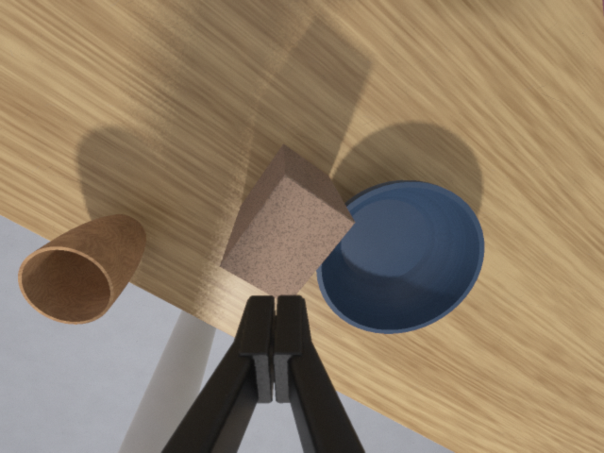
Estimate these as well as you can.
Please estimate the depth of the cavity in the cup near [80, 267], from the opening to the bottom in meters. 0.09
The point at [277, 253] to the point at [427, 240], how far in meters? 0.20
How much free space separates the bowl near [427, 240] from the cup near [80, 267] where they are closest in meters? 0.15
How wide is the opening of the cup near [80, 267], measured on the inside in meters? 0.06
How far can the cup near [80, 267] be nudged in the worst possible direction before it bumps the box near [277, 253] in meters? 0.09
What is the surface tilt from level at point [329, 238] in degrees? 0
